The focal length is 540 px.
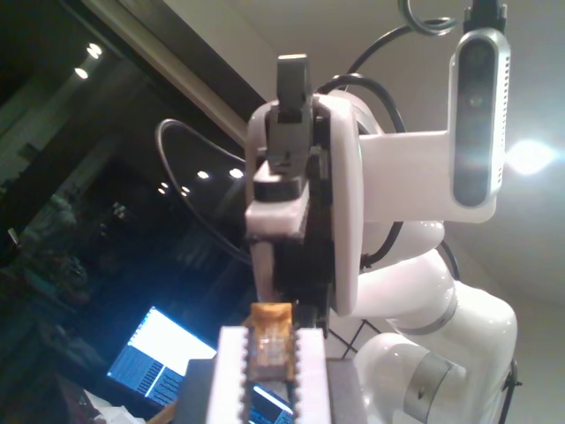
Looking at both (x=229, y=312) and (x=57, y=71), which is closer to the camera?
(x=57, y=71)

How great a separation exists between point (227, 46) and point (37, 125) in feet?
3.652

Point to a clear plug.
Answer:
(272, 334)

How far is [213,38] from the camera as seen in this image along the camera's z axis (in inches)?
100.21

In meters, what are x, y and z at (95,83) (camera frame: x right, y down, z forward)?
(-1.031, -0.727, 2.979)

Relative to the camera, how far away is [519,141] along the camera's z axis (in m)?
2.342

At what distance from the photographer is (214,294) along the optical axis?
3.390 metres

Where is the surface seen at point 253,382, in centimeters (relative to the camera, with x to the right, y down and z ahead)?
(-0.7, 4.1, 13.3)

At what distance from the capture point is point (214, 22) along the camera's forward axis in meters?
2.555

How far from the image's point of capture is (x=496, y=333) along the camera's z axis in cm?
63.9

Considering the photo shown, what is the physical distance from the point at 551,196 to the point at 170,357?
6.309 ft

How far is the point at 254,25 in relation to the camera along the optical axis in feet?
8.649

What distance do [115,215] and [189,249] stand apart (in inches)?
19.39

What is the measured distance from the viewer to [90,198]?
301.8 cm

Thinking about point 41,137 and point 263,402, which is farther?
point 41,137

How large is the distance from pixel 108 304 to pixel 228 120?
1236mm

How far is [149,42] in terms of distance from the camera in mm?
2725

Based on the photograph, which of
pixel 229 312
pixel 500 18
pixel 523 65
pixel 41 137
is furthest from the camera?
pixel 229 312
